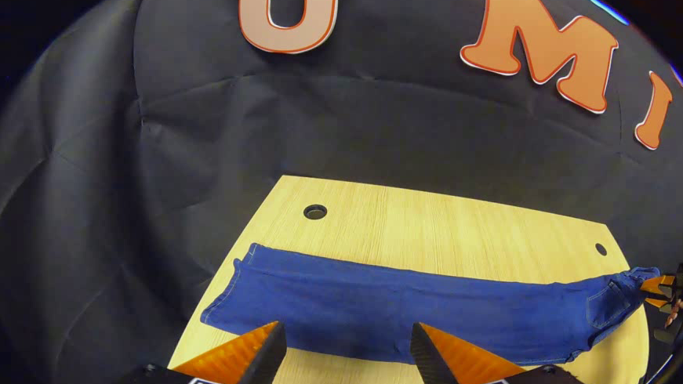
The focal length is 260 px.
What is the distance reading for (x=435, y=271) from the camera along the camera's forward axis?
16.08 inches

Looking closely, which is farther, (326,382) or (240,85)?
(240,85)

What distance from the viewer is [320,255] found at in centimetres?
44.8

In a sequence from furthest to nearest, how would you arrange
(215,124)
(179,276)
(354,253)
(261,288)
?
(179,276) > (215,124) > (354,253) > (261,288)

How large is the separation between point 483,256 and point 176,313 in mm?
1017

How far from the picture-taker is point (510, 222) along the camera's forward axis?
53.8 cm

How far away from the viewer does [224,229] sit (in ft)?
2.390

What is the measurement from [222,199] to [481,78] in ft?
2.453

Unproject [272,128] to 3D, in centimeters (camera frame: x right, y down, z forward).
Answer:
(-16.4, -17.7, 57.0)

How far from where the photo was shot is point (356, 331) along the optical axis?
0.991 ft

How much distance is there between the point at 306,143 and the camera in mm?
595

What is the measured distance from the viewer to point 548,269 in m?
0.394

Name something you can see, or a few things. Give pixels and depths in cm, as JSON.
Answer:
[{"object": "wooden counter", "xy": [445, 229], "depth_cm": 51.3}]

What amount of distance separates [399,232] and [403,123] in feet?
0.872

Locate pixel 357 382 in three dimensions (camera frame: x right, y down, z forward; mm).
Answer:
(19, 274, 233)

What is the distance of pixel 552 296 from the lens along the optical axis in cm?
32.1

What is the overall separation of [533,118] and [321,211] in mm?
550

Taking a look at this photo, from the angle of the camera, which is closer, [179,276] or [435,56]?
[435,56]
